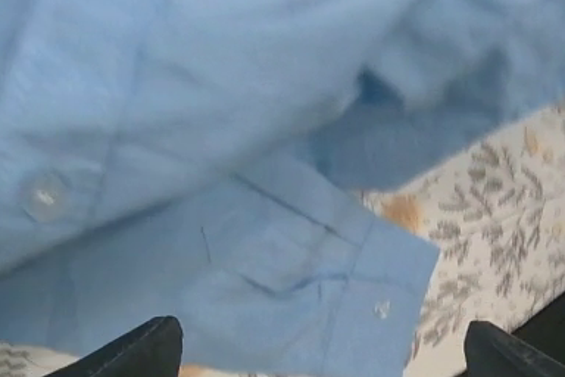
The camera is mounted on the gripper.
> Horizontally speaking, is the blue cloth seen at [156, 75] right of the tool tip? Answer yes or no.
No
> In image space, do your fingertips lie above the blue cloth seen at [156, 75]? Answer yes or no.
No
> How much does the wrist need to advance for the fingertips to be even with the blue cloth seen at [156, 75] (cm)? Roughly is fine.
6cm
